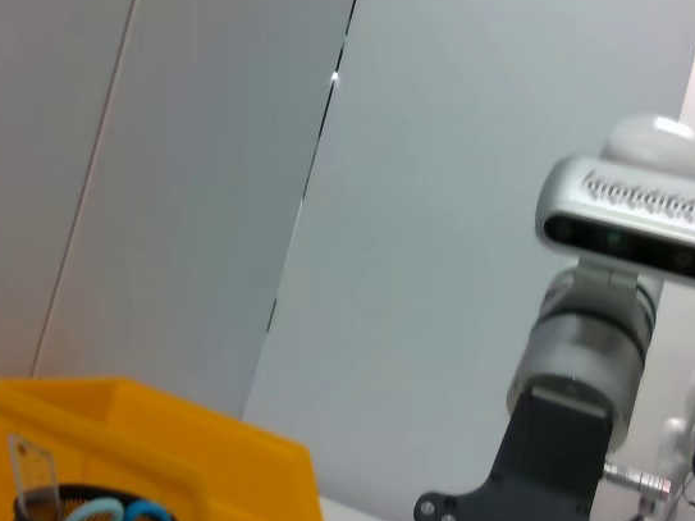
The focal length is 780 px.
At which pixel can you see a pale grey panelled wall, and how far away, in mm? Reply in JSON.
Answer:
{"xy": [214, 172], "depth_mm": 768}

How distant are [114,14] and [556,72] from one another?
1.732 ft

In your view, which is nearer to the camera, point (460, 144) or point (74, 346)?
point (74, 346)

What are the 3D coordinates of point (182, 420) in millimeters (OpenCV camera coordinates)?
(-130, 126, 613)

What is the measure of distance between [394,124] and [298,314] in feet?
0.865

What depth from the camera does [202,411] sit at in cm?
60.9

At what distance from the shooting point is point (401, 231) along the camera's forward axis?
0.944 m

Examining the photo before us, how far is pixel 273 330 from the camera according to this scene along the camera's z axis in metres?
0.986

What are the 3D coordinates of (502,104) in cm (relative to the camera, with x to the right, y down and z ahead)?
(18.1, -18.3, 92.0)

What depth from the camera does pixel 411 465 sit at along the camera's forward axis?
919mm

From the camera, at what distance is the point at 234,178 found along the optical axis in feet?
2.659

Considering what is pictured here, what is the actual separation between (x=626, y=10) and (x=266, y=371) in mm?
598

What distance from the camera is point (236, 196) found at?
2.702ft

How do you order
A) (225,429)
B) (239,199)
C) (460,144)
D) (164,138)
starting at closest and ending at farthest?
(225,429) → (164,138) → (239,199) → (460,144)

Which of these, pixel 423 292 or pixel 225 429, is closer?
pixel 225 429

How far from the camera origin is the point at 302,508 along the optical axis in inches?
22.37

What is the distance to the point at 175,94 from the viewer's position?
2.210 feet

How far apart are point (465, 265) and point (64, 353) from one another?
474mm
